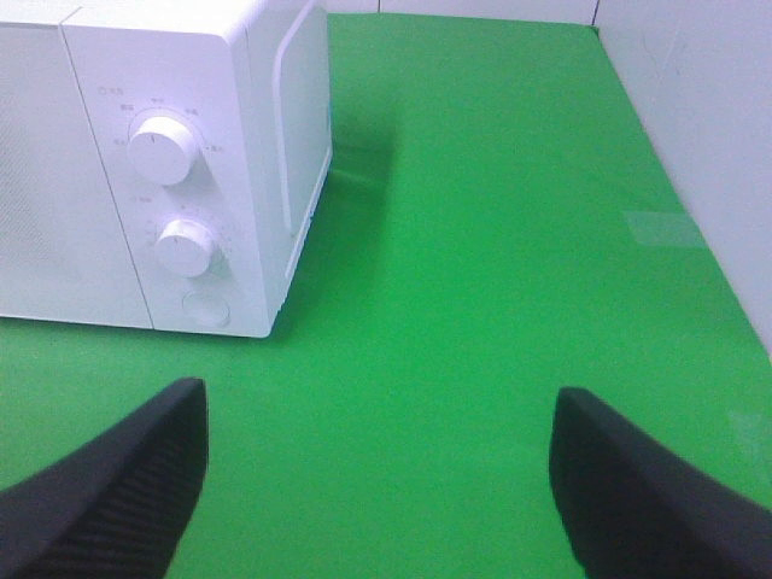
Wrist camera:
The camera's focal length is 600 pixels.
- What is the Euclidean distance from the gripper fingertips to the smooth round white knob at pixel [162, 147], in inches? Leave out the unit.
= 10.9
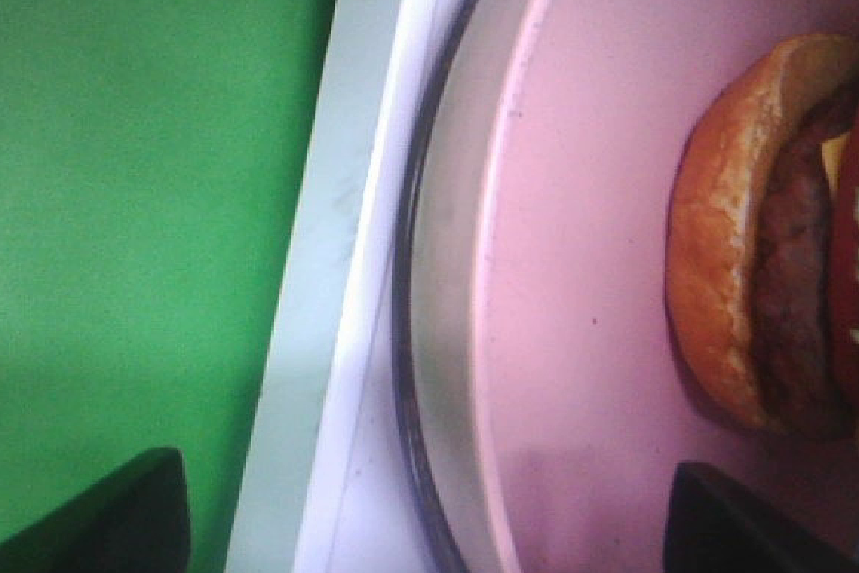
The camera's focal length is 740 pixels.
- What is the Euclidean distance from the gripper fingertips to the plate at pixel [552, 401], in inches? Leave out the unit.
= 2.3
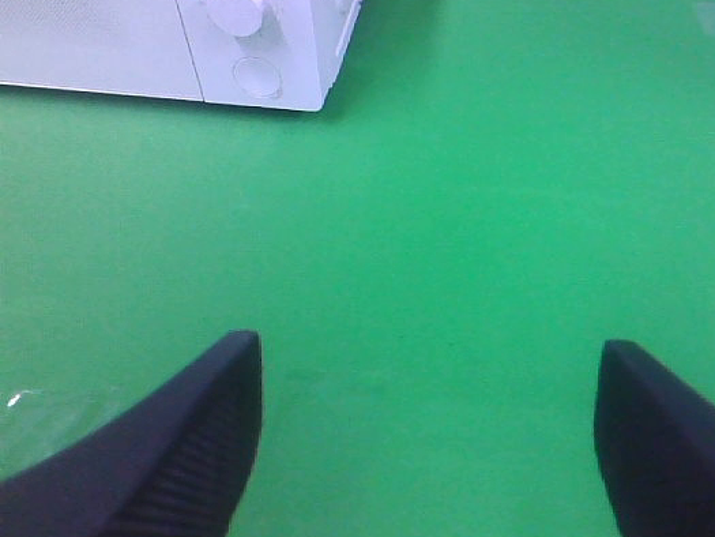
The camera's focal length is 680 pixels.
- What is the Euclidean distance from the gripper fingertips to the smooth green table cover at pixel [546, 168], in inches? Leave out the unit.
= 15.9
